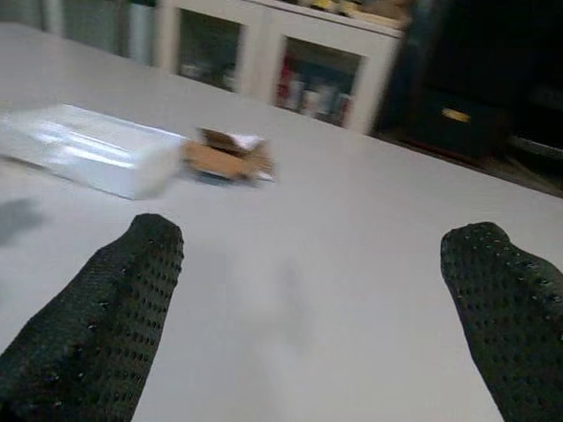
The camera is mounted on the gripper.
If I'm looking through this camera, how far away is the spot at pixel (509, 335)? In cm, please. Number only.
7.5
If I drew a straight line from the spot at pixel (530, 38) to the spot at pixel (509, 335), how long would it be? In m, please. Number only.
1.004
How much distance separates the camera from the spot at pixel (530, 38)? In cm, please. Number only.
84.0
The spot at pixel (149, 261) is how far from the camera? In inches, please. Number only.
3.1
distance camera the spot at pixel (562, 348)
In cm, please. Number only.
6.2
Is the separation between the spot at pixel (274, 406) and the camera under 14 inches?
Yes
